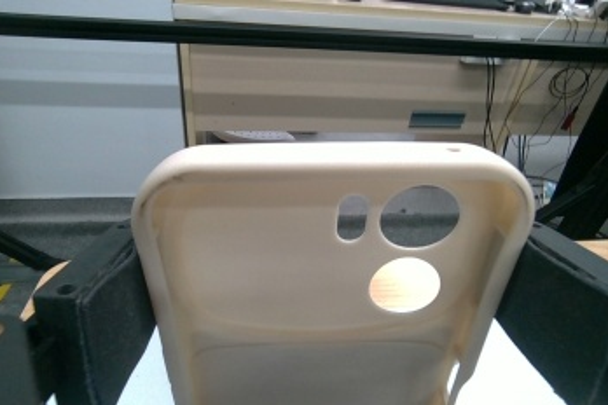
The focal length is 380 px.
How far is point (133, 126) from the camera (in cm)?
124.6
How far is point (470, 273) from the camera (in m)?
0.082
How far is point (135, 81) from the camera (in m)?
1.169
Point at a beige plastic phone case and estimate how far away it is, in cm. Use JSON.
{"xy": [294, 344], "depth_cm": 9.0}
